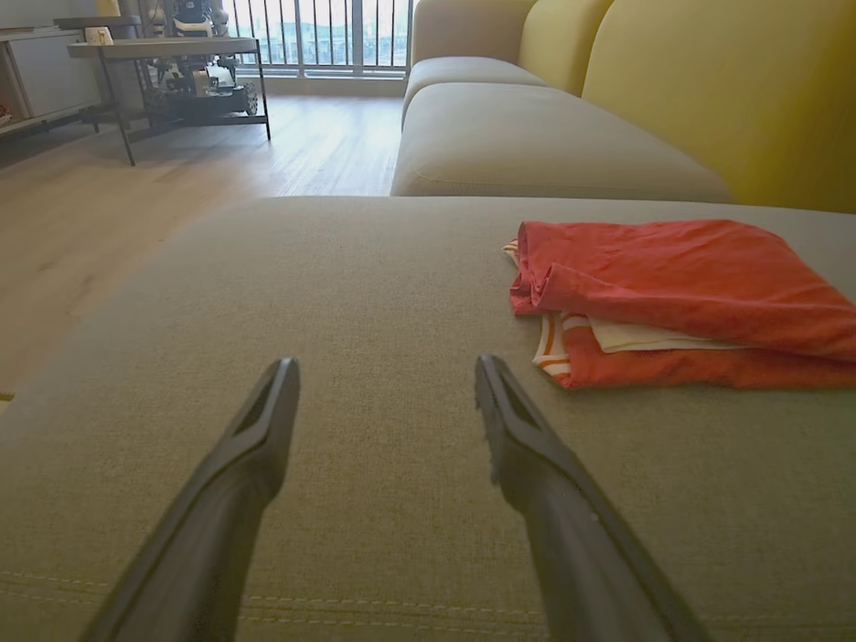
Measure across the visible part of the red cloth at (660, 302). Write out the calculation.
Physical size ≈ 20.6 cm
Edge pixels: (511, 302), (852, 304)
Size in pixels = √((852 - 511)² + (304 - 302)²) = 341 px
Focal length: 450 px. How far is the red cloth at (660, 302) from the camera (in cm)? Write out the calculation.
Distance = focal length · physical size / size in pixels = 450 · 20.6 / 341 = 27.2 cm
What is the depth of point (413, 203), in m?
0.502
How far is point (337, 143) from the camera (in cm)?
230.3
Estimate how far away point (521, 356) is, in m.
0.279
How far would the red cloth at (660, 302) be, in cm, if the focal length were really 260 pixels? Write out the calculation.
Distance = focal length · physical size / size in pixels = 260 · 20.6 / 341 = 15.7 cm
